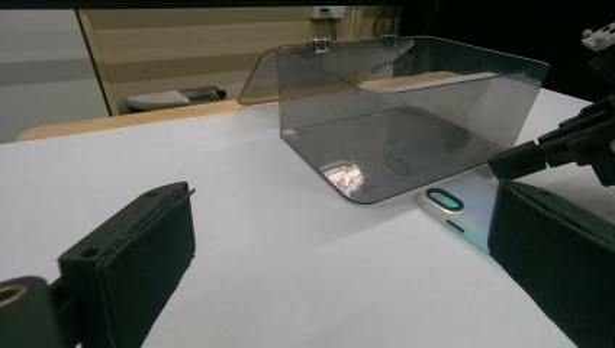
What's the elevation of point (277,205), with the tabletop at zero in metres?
0.000 meters.
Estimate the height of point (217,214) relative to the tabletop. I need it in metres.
0.000 meters.
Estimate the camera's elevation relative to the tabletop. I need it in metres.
0.161 meters.
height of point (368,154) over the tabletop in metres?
0.051 meters.
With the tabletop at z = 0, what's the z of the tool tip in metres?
0.097 meters.
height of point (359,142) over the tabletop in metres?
0.060 meters.
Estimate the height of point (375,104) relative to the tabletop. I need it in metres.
0.091 meters.
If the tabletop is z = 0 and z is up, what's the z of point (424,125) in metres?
0.068 meters.
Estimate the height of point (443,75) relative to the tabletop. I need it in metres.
0.062 meters.
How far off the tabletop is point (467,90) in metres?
0.093 meters.
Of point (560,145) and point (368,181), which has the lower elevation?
Point (368,181).
